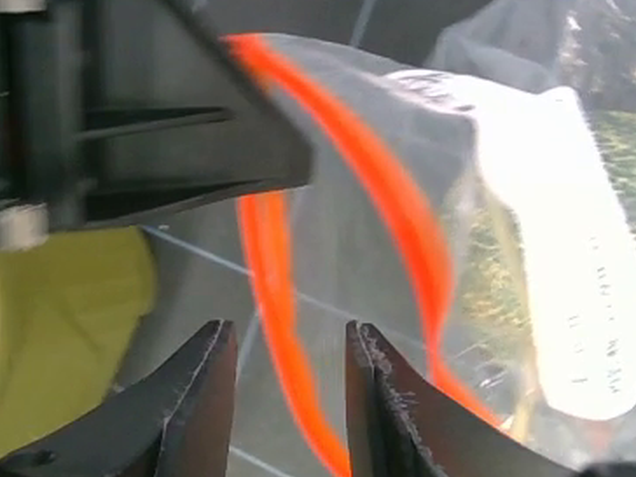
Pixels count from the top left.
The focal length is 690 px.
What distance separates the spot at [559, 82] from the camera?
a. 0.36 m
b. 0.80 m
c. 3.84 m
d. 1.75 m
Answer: a. 0.36 m
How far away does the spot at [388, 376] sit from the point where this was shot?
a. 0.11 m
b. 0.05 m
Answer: a. 0.11 m
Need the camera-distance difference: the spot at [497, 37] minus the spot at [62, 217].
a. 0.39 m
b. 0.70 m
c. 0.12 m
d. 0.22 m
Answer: d. 0.22 m
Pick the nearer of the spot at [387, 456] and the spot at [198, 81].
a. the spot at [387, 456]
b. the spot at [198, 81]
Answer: a. the spot at [387, 456]
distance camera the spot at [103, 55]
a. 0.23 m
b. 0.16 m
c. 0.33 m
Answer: b. 0.16 m
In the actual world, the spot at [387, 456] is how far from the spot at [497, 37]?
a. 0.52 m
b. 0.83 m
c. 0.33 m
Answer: c. 0.33 m
